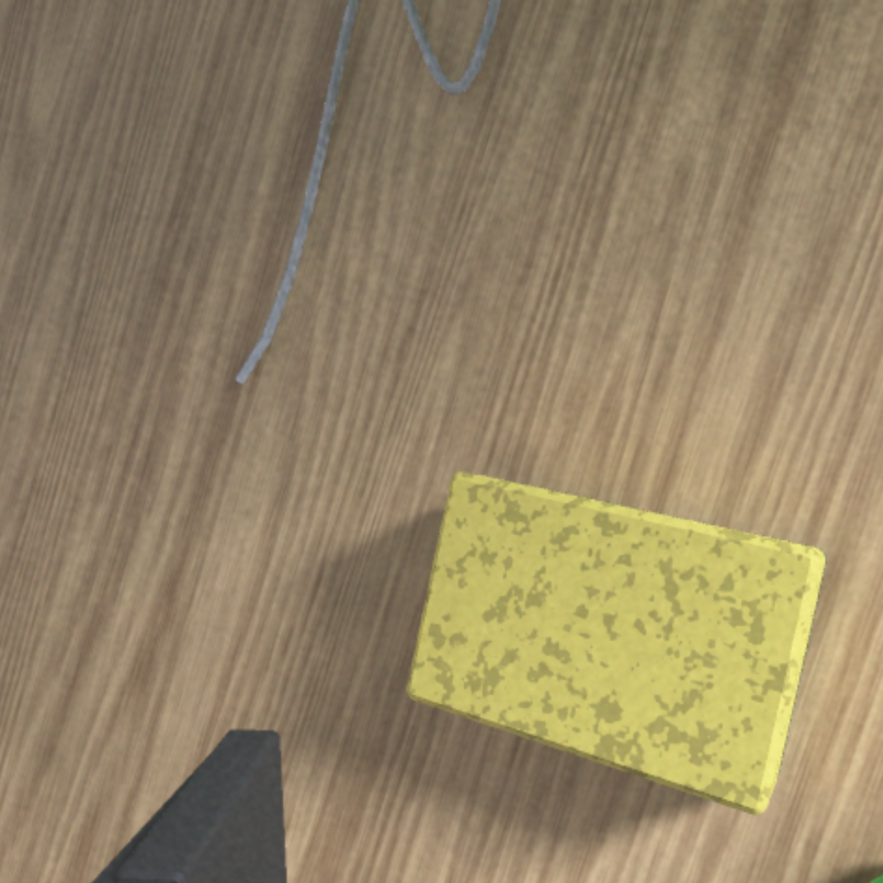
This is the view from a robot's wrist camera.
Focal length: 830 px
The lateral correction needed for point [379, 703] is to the left.
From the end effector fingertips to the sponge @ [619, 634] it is 9.2cm.
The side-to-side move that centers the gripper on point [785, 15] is 5.0cm to the right.
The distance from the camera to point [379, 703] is 25.3cm.
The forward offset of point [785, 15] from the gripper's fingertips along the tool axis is 15.3cm.
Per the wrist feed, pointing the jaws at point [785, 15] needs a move up.
